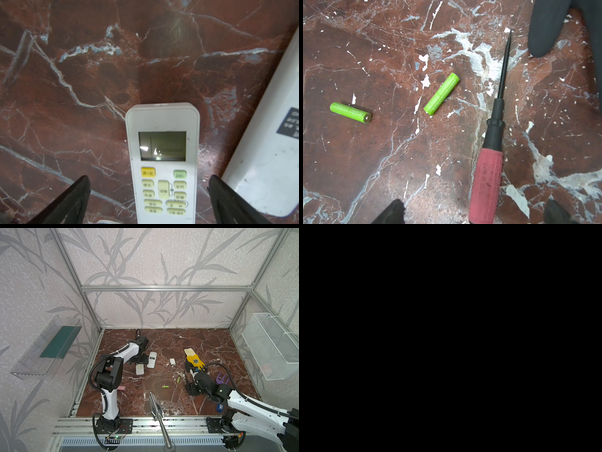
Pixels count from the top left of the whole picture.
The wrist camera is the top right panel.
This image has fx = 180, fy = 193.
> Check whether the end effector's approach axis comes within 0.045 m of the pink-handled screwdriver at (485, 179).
yes
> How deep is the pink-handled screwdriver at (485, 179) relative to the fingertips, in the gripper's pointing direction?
1.5 in.
